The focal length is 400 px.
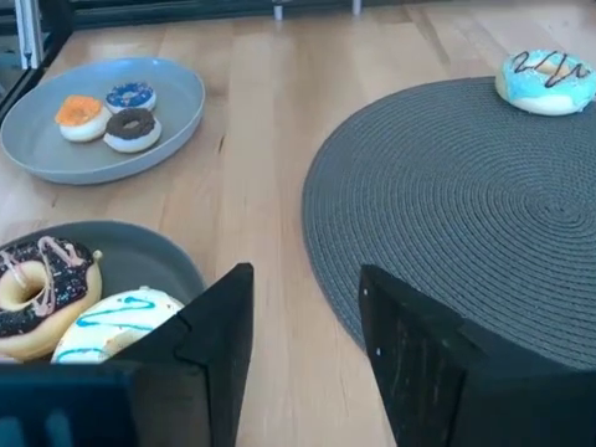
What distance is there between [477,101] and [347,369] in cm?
30.1

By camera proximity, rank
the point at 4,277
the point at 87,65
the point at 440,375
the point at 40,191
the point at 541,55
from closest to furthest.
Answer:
the point at 440,375 < the point at 4,277 < the point at 40,191 < the point at 541,55 < the point at 87,65

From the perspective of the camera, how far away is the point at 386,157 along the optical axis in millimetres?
349

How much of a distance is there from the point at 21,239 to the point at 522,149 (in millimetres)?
394

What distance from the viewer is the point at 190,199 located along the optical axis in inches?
12.68

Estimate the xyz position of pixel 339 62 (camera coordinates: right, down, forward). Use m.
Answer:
(0.046, -0.182, 0.461)

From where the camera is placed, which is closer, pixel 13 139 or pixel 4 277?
pixel 4 277

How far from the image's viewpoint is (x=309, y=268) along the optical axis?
0.905 feet

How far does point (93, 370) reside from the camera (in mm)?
35

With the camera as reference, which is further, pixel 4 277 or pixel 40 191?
pixel 40 191

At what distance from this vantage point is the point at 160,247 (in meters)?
0.270

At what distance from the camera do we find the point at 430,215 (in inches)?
12.01

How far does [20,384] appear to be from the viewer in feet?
0.108

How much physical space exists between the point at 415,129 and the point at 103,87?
330 mm

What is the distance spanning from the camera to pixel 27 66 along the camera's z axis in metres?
0.469

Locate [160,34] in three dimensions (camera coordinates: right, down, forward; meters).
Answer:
(-0.184, -0.254, 0.529)

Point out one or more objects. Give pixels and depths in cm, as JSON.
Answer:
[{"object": "grey plate", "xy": [173, 86], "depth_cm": 42.7}]

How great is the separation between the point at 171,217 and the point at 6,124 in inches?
7.82
